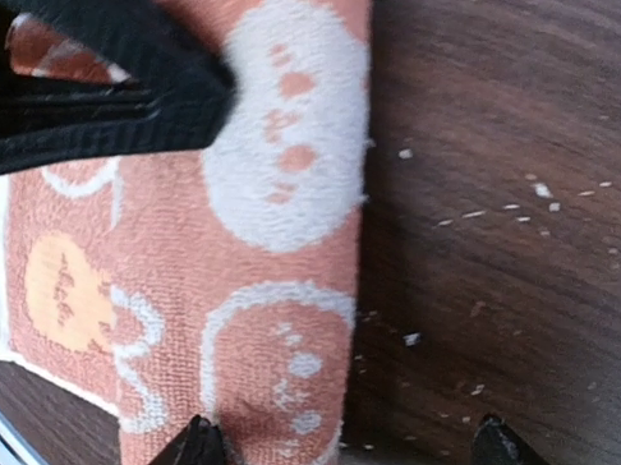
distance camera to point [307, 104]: 3.2 inches
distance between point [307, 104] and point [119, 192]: 2.1 inches
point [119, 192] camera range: 4.0 inches
